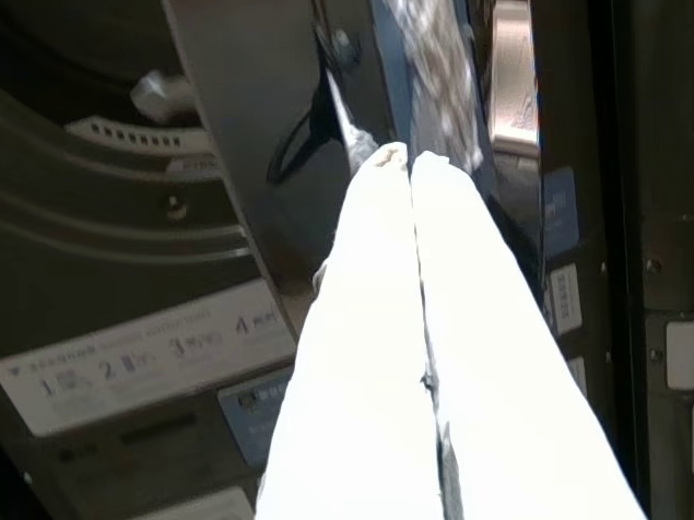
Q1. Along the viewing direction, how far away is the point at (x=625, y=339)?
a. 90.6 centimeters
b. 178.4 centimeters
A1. a. 90.6 centimeters

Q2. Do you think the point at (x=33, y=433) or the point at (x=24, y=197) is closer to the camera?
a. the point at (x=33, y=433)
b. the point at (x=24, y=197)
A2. b. the point at (x=24, y=197)

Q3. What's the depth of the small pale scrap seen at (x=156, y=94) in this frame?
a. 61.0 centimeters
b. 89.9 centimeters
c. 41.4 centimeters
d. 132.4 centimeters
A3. a. 61.0 centimeters

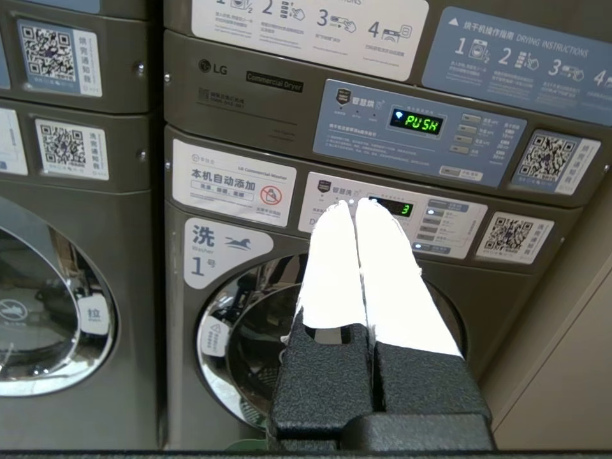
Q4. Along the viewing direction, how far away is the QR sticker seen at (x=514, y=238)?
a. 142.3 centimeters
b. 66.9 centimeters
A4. b. 66.9 centimeters

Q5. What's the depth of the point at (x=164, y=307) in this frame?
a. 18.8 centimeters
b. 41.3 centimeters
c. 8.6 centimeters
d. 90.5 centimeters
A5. d. 90.5 centimeters

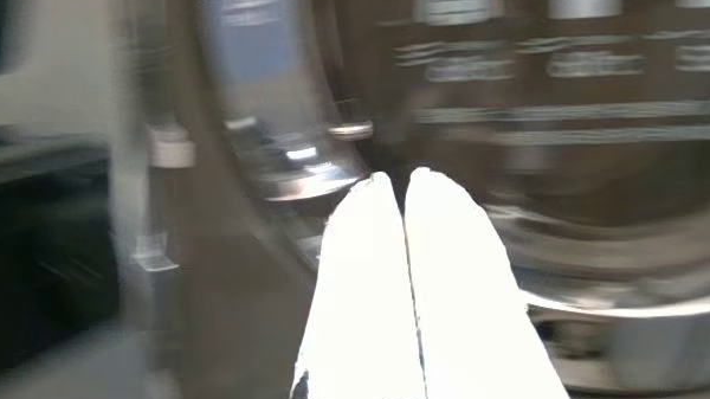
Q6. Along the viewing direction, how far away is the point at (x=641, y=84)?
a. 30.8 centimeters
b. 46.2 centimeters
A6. b. 46.2 centimeters

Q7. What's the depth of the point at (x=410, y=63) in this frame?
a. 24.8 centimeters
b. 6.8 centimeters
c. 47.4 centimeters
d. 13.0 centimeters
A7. c. 47.4 centimeters

